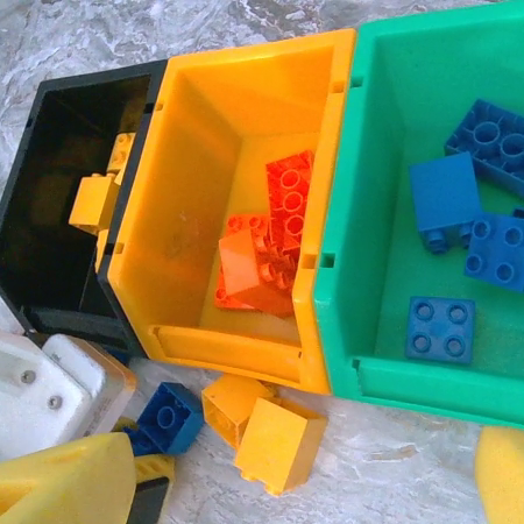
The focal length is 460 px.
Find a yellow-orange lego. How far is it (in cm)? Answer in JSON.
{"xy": [276, 454], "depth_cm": 23.3}
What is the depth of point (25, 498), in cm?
6.5
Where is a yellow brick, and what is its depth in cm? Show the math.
Position in the image: (92, 212)
Edges: (86, 231), (102, 176)
Size in the image = √((102 − 86)² + (231 − 176)²) = 57 px
Physical size ≈ 4.3 cm
Depth = focal length × physical size ÷ size in the image = 460 × 4.3 ÷ 57 = 34.7 cm
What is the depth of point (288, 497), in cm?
25.7
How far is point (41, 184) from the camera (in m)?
0.324
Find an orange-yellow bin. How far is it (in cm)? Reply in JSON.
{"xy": [236, 110], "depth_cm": 29.8}
